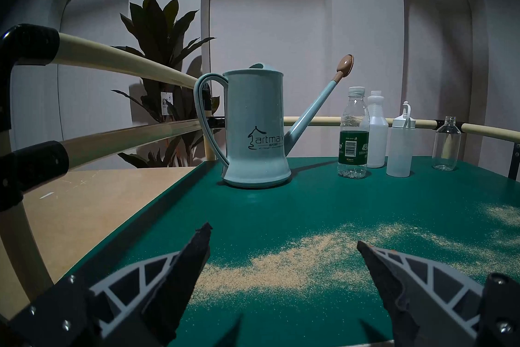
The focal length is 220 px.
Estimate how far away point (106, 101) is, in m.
1.417
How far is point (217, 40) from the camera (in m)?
1.417
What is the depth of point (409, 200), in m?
0.356
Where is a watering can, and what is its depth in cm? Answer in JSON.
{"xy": [258, 145], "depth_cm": 39.6}
